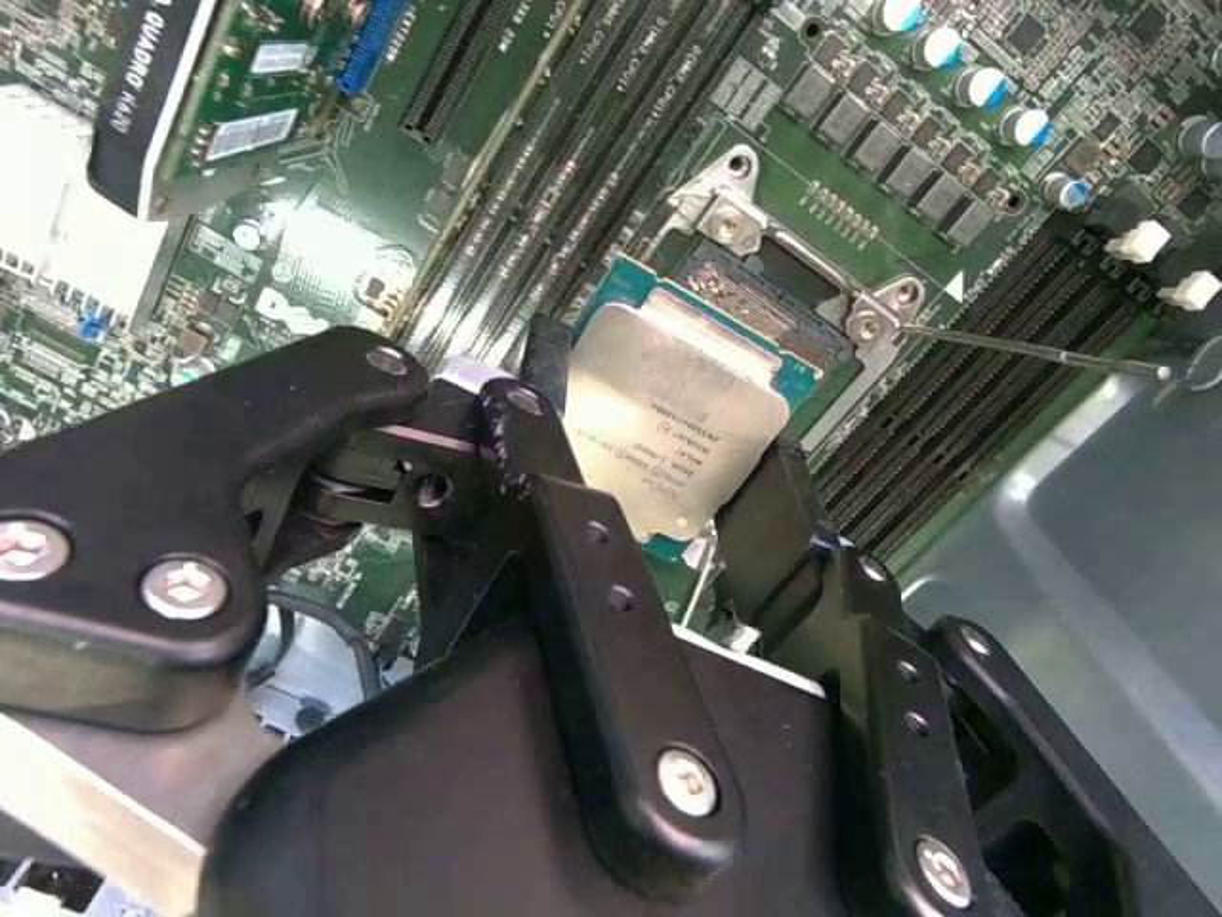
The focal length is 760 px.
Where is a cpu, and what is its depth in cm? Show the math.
Location: (680, 419)
Opposite edges: (571, 360), (751, 469)
Size in the image = √((751 - 571)² + (469 - 360)²) = 210 px
Actual size ≈ 4.1 cm
Depth = focal length × actual size / size in the image = 760 × 4.1 / 210 = 14.8 cm
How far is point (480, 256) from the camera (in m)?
0.194
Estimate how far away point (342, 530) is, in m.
0.099
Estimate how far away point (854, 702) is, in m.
0.087
